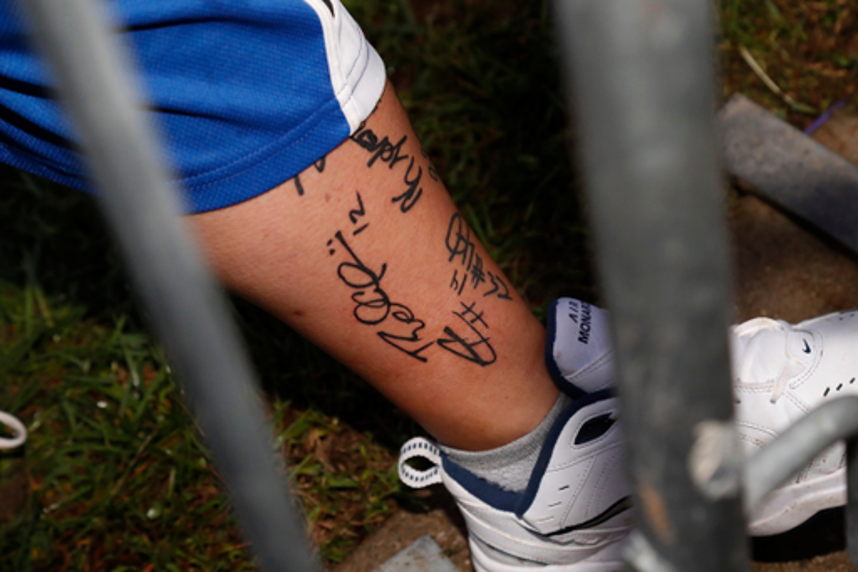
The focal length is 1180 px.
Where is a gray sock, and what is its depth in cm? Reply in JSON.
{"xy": [510, 455], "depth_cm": 83.3}
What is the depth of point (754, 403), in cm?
79.7
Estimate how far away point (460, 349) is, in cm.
78.9
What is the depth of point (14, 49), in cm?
68.1
